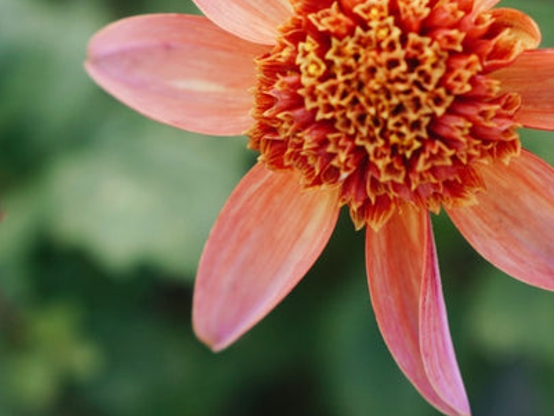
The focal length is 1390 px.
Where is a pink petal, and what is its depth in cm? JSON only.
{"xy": [415, 310], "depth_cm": 19.9}
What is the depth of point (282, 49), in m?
0.202
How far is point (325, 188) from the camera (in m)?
0.204
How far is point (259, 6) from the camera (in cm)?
20.4
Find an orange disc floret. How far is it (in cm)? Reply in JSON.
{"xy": [386, 87], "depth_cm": 19.7}
